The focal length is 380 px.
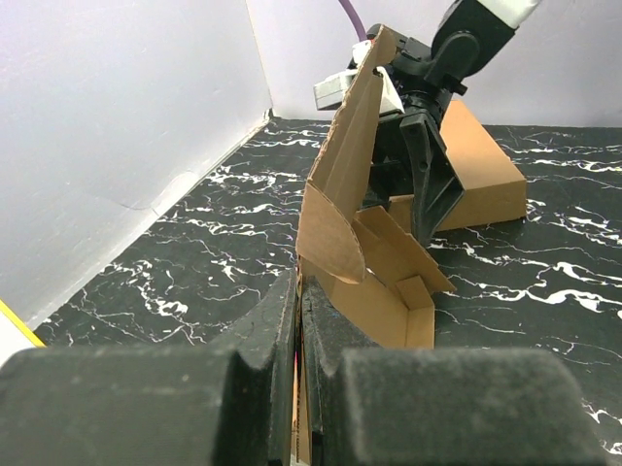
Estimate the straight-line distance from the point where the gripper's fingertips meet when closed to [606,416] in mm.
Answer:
310

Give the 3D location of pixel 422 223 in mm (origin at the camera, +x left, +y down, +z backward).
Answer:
(-110, -11, -356)

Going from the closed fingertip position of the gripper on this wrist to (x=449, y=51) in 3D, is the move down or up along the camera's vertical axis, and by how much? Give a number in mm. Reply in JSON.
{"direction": "up", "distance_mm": 189}

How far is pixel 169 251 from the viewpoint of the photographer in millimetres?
589

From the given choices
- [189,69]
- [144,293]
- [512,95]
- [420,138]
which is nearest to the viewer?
[420,138]

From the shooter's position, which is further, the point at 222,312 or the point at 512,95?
the point at 512,95

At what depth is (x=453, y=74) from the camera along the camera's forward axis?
1.184 feet

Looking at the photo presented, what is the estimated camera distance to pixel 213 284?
51.2 centimetres

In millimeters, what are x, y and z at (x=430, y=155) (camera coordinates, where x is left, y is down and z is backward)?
(-114, -72, -344)

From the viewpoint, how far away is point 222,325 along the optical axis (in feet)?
1.488

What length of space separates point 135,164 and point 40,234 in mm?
189

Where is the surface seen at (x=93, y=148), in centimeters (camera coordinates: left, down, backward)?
(32.7, -13.7, -58.9)

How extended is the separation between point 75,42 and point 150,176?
0.746ft

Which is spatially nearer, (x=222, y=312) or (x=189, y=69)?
(x=222, y=312)

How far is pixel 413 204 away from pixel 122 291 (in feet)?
1.375

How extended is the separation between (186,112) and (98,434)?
78.0cm

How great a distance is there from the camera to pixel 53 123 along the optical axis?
1.755 feet

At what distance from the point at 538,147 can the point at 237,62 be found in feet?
2.024

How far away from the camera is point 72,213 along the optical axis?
0.571 m

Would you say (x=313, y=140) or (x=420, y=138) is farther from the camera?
(x=313, y=140)

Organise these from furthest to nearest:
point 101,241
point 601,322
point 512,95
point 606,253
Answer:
1. point 512,95
2. point 101,241
3. point 606,253
4. point 601,322

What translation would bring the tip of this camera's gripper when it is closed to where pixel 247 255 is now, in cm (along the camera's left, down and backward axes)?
(7.9, 1.0, -39.3)

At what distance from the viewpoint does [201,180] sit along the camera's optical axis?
74.8 cm

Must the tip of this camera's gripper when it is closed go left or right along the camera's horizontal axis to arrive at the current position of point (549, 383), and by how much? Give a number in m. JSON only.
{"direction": "right", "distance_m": 0.023}

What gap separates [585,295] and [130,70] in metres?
0.706

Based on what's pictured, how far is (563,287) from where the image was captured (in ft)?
1.294

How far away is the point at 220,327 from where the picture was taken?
1.480ft
